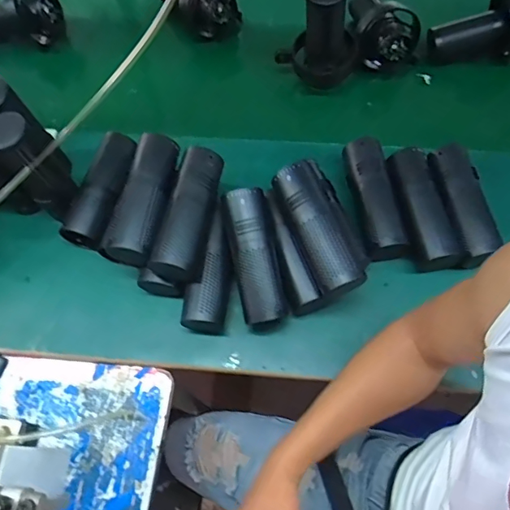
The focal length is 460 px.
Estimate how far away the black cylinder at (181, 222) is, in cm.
56.6
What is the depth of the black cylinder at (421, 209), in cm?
61.5
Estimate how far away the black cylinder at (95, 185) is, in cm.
64.2
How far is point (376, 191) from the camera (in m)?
0.595
